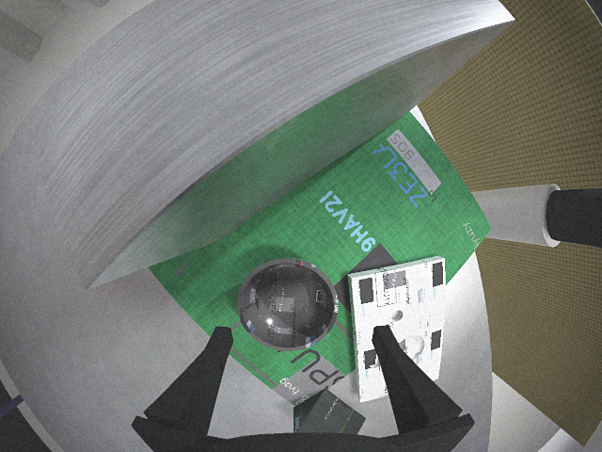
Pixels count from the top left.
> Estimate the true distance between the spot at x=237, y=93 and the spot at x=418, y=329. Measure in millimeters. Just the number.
247
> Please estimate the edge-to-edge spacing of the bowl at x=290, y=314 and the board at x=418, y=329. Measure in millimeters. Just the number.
19
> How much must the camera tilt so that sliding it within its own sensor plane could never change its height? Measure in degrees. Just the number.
3
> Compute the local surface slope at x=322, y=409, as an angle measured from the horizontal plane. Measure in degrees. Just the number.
43
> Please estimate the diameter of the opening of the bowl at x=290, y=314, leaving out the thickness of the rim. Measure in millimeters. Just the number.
75
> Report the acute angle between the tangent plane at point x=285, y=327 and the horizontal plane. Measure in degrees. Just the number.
45
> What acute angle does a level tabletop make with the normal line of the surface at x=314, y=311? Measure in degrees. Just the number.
48
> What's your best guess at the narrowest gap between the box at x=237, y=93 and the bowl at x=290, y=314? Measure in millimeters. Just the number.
36
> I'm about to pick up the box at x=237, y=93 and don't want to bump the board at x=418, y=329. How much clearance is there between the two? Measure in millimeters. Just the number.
92
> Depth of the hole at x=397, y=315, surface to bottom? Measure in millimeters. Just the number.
7
